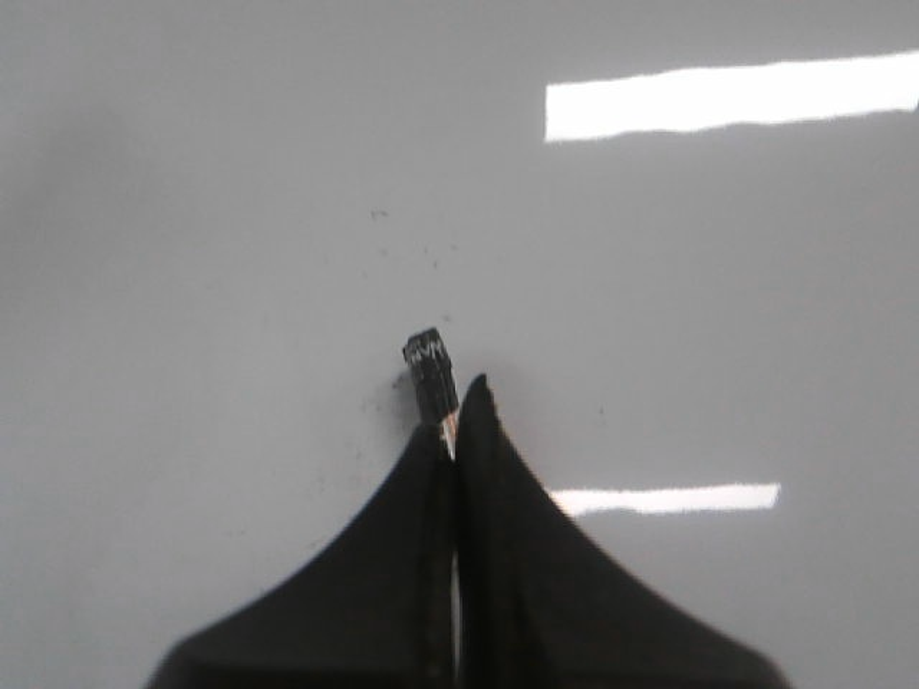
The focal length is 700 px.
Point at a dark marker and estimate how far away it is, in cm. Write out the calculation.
Location: (430, 376)
Edge pixels: (418, 399), (454, 389)
Size in the image = √((454 − 418)² + (399 − 389)²) = 37 px
Actual size ≈ 1.9 cm
Distance from the camera = focal length × actual size / size in the image = 700 × 1.9 / 37 = 35.9 cm
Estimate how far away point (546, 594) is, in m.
0.070
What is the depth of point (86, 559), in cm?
33.8
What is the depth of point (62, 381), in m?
0.366
